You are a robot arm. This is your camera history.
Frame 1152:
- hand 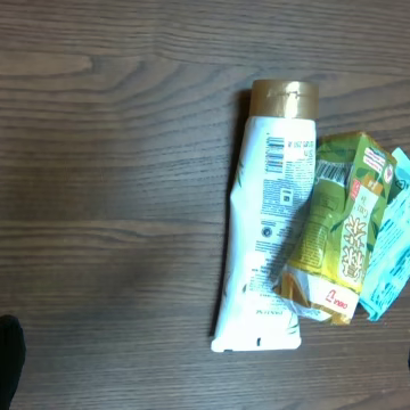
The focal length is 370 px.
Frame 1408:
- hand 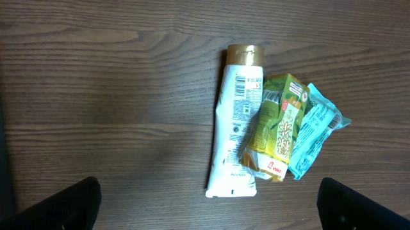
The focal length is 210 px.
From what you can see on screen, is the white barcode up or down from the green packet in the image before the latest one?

Up

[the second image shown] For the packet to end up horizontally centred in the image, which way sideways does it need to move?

Left

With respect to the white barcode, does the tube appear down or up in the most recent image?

Down

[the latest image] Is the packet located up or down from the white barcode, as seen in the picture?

Down

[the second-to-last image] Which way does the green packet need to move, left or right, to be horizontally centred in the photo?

Left

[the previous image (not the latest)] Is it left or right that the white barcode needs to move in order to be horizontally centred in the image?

Left

